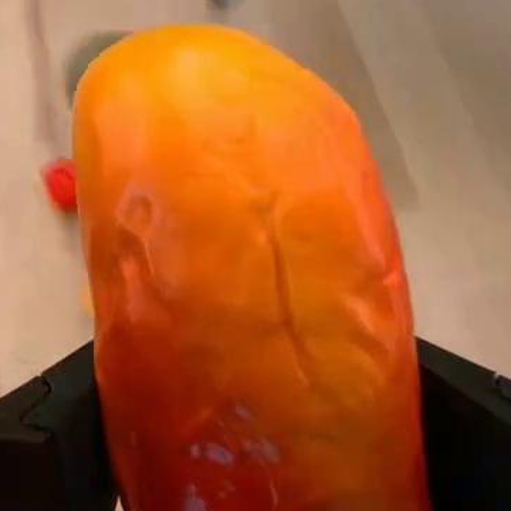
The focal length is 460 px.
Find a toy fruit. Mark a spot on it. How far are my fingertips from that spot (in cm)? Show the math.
Where the fingertips would meet: at (248, 336), depth ~ 10.9 cm
Toy fruit: at (256, 347), depth ~ 6.0 cm
Forward = object depth - fingertip depth = 6.0 - 10.9 = -4.9 cm
Right of the fingertips ~ -0.4 cm
Down from the fingertips ~ -0.7 cm
Total distance = sqrt(forward**2 + right**2 + down**2) = sqrt((-4.9)**2 + (-0.4)**2 + (-0.7)**2) = 5.0 cm
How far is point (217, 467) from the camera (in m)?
0.061
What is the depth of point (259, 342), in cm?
6.0
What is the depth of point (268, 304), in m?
0.060
